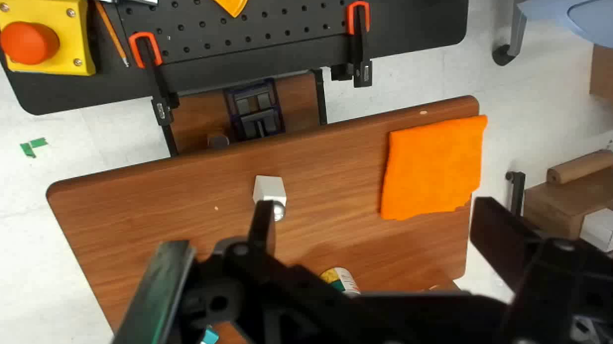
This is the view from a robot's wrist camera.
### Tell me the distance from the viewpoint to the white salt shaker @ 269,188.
approx. 468 mm

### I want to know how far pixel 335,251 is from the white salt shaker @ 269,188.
approx. 183 mm

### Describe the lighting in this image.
Bright and fairly even

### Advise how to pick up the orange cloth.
Pinch a fold or edge and lift gently

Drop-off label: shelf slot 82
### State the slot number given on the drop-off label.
Slot 82

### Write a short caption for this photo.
A robot gripper hovers over a wooden table in a workspace, seen from above.

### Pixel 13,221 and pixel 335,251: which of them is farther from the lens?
pixel 13,221

